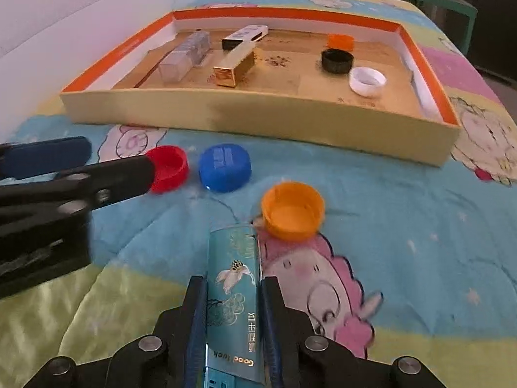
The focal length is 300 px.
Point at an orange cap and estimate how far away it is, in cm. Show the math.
Position in the image: (291, 208)
Edges: (261, 211), (324, 211)
Span in the image = 324 - 261 = 63 px
Real span ~ 3.0 cm
Depth = focal length * real span / span in the image = 300 * 3.0 / 63 = 14.3 cm
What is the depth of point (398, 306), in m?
0.117
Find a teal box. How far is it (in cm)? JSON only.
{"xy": [234, 350], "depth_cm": 10.3}
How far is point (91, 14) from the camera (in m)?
0.316
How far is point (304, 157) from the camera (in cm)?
18.0
